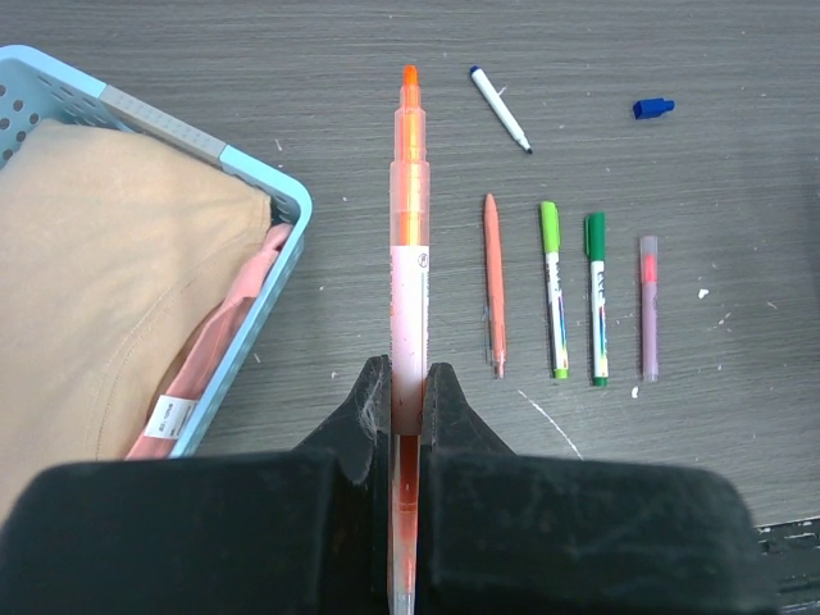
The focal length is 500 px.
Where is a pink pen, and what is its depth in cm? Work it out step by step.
Pixel: (647, 242)
Endpoints: (649, 236), (649, 381)
Size in the image = 381 - 236 = 145 px
Physical size ≈ 11.9 cm
Distance from the camera = focal length * physical size / size in the image = 500 * 11.9 / 145 = 41.0 cm
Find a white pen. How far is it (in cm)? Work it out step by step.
Pixel: (477, 73)
Endpoints: (472, 67), (529, 153)
Size in the image = sqrt((529 - 472)^2 + (153 - 67)^2) = 103 px
Physical size ≈ 8.7 cm
Distance from the camera = focal length * physical size / size in the image = 500 * 8.7 / 103 = 42.2 cm
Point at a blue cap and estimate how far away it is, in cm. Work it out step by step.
Pixel: (654, 108)
Endpoints: (633, 110), (674, 106)
Size in the image = sqrt((674 - 633)^2 + (110 - 106)^2) = 41 px
Physical size ≈ 3.5 cm
Distance from the camera = focal length * physical size / size in the image = 500 * 3.5 / 41 = 42.7 cm
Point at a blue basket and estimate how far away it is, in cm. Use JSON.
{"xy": [41, 89], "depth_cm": 31.3}
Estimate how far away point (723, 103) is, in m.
0.452
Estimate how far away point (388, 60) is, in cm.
41.5
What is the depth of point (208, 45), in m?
0.396
